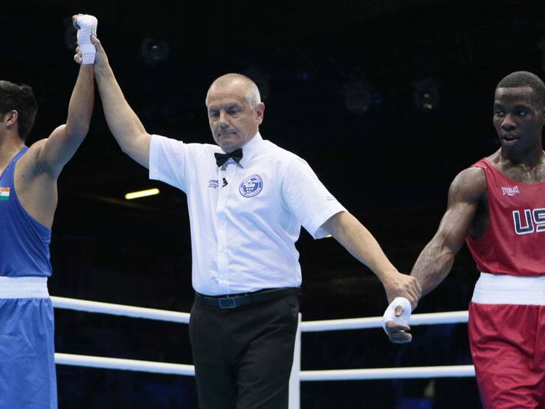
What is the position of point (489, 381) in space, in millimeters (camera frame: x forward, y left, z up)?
(2836, -676, -550)

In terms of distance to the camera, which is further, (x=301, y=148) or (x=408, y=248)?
(x=408, y=248)

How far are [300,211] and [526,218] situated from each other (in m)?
0.78

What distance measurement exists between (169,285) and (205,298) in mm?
16725

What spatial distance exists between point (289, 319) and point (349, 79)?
665 cm

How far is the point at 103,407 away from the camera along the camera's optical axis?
12.4 metres

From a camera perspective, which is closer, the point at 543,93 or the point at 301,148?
the point at 543,93

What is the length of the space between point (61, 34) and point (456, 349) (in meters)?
7.81

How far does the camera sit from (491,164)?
310 cm

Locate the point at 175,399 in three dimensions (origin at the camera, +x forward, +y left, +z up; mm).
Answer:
(13938, 1495, -3018)

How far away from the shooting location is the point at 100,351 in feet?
46.9

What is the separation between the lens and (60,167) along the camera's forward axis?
3.16m

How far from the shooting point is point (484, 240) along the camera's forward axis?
303 cm

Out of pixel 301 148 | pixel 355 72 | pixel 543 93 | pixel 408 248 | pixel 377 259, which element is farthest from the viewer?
pixel 408 248

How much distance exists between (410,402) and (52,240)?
26.7 ft

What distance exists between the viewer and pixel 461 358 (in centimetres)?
1310

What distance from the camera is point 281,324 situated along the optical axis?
2680mm

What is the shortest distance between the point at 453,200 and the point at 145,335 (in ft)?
42.9

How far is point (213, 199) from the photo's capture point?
9.32 feet

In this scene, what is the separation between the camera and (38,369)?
2968 millimetres

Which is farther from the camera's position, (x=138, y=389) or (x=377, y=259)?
(x=138, y=389)

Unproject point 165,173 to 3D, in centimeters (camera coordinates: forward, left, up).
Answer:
(301, 36, 10)

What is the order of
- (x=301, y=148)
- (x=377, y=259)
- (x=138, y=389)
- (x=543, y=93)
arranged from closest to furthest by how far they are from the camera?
(x=377, y=259)
(x=543, y=93)
(x=301, y=148)
(x=138, y=389)
